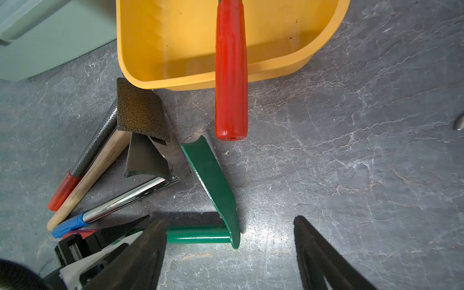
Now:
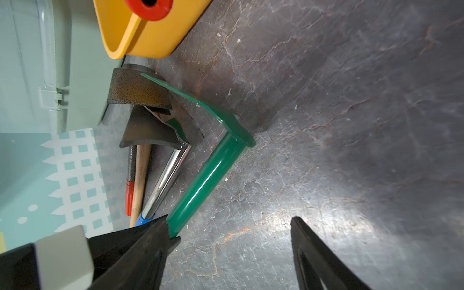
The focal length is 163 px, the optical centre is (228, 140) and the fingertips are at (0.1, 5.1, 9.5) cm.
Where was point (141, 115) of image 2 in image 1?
[140, 140]
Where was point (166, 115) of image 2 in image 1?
[163, 145]
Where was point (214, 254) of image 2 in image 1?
[168, 268]
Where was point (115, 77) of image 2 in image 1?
[121, 94]
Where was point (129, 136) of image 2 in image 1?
[131, 166]
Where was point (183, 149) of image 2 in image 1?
[171, 181]
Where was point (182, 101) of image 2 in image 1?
[177, 132]
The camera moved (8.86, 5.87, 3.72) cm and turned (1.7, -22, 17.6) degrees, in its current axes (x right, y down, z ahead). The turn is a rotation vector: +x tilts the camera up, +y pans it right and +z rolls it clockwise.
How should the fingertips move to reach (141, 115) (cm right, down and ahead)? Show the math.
Match in image 1: (140, 140)
Lens distortion: small
With the camera's turn undone = (140, 140) rotated by (-1.7, 22, -17.6) degrees = (213, 159)
Disparity in x = 213 − 141 = 72 px
Pixels from centre = 213 − 228 = -15 px
Depth = (focal length × move right − pixels from centre × move ahead) / disparity = (163 × 8.86 − (-15) × 3.72) / 72 = (1444.18 − (-55.8)) / 72 = 1499.98 / 72 = 20.8 cm
Right of the camera ≈ -11.1 cm
Down from the camera ≈ -3.0 cm
From the fingertips = (right, down, depth) − fingertips = (-11.1, -3.0, 20.8) − (0.1, 5.1, 9.5) = (-11.2, -8.1, 11.3) cm
Between the fingers? no
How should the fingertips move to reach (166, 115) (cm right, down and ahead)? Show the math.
Match in image 1: (163, 145)
Lens distortion: small
With the camera's turn undone = (163, 145) rotated by (-1.7, 22, -17.6) degrees = (233, 158)
Disparity in x = 233 − 166 = 67 px
Pixels from centre = 233 − 228 = 5 px
Depth = (focal length × move right − pixels from centre × move ahead) / disparity = (163 × 8.86 − 5 × 3.72) / 67 = (1444.18 − 18.6) / 67 = 1425.58 / 67 = 21.3 cm
Right of the camera ≈ -8.0 cm
Down from the camera ≈ -3.0 cm
From the fingertips = (right, down, depth) − fingertips = (-8.0, -3.0, 21.3) − (0.1, 5.1, 9.5) = (-8.1, -8.1, 11.8) cm
Between the fingers? no
